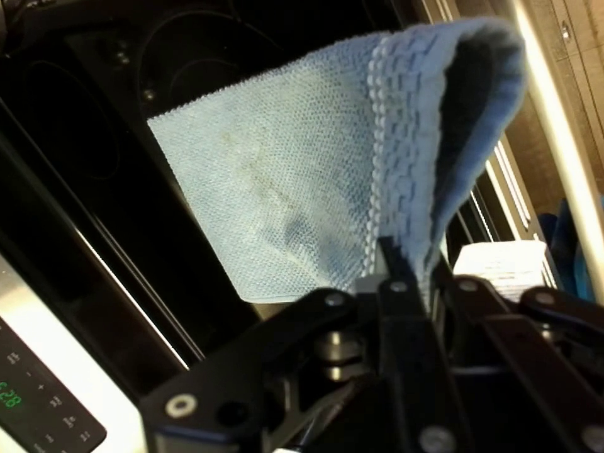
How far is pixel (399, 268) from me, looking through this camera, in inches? Approx. 5.7 inches
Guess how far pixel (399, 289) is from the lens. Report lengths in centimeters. Approx. 12.6 centimeters
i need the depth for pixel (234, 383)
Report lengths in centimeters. Approx. 9.2 centimeters
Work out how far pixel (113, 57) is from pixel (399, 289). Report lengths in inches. Approx. 17.7 inches
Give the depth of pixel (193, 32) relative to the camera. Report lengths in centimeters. Approx. 40.1 centimeters
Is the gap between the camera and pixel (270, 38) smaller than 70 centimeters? Yes
